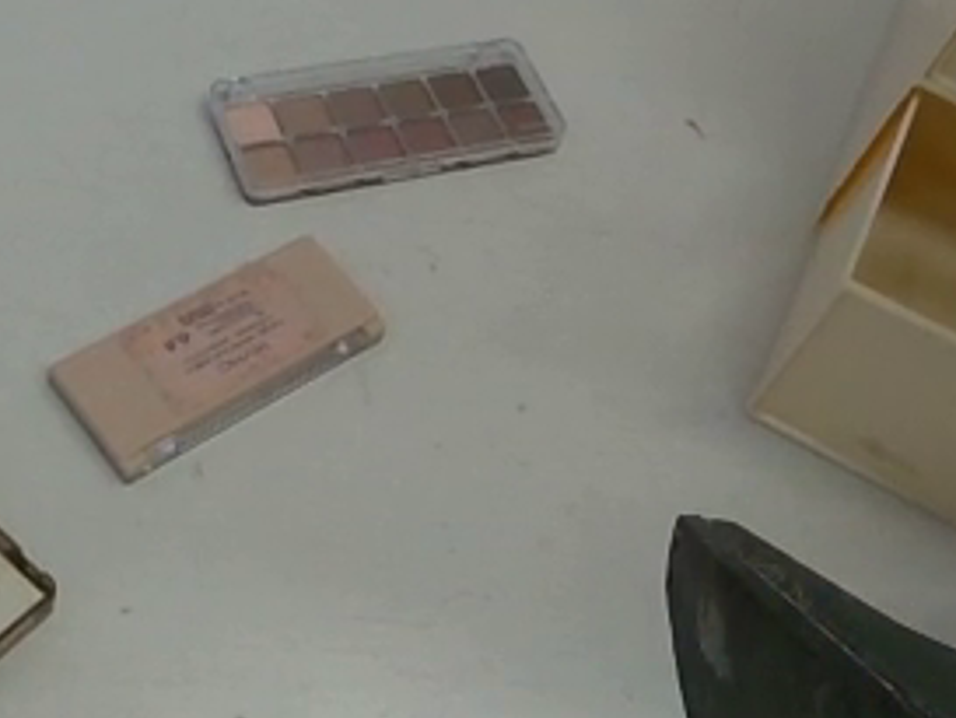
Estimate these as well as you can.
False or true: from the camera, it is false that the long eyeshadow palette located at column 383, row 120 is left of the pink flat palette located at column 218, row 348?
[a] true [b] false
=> a
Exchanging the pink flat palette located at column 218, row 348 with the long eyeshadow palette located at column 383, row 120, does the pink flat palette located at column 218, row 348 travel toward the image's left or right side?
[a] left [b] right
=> b
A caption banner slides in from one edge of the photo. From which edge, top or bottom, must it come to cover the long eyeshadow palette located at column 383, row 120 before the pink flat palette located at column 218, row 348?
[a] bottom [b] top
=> b
